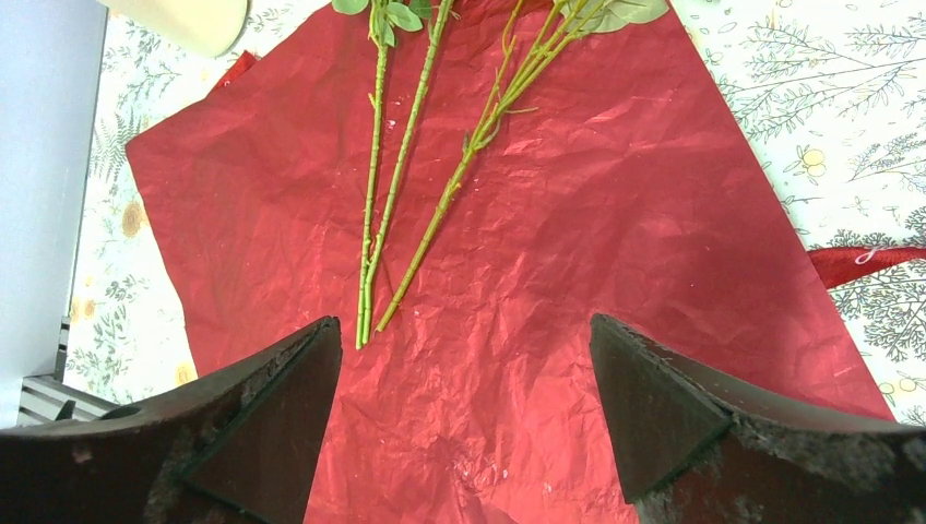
Which gripper side, right or left, should face the thin stem at (393,185) for a sideways push, as the camera sees it?
left
Sorting the image centre and the paper at (618,218) by x ascending, which comes first, the object or the centre?
the centre
